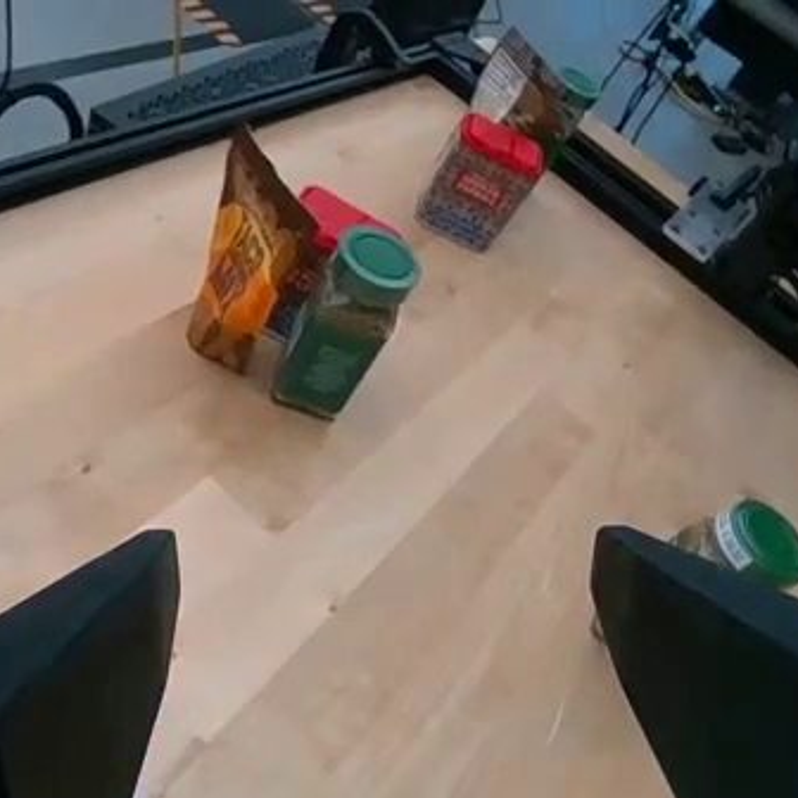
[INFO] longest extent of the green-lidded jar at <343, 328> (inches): 4.3
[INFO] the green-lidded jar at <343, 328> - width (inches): 1.8
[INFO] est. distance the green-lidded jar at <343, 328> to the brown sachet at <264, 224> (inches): 2.5
